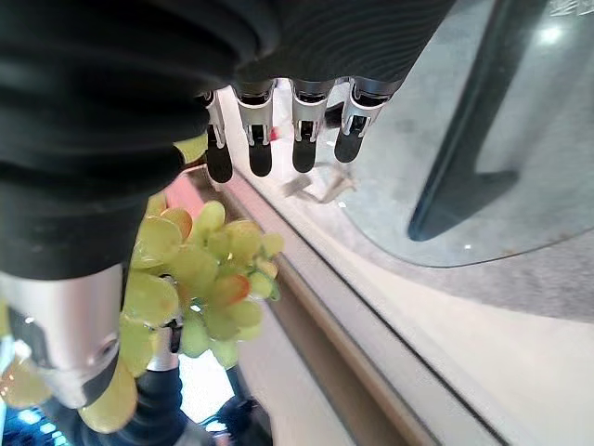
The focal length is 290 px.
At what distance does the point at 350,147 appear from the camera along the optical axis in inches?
7.05

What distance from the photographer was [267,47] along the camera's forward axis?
0.07 metres

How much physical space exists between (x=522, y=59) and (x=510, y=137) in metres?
0.10

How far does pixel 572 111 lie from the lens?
14.05 inches

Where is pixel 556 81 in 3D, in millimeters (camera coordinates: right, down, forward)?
(338, -195, 358)

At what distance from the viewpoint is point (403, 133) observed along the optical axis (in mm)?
605

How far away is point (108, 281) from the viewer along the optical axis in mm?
61

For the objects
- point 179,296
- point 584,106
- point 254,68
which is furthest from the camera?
point 584,106

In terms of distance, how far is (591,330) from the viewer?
75.6cm

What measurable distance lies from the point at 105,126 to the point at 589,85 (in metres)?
0.51

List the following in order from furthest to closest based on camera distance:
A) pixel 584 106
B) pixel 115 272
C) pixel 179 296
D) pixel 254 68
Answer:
pixel 584 106 > pixel 179 296 > pixel 254 68 > pixel 115 272

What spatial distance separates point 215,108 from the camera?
0.13 metres

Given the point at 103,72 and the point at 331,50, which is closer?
the point at 103,72

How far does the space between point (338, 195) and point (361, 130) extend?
25.68 inches

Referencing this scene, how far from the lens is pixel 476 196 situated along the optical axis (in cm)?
51.2

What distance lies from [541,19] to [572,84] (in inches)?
3.43

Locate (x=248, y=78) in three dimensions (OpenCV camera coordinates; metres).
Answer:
(-0.012, -0.051, 0.093)

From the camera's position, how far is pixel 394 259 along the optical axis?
1318 mm

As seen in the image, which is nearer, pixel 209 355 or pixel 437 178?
pixel 209 355

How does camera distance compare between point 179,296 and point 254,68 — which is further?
point 179,296

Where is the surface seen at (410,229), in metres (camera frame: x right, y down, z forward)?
(0.294, -0.019, 0.680)

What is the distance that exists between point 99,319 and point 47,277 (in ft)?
0.05

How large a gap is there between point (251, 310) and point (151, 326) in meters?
0.05
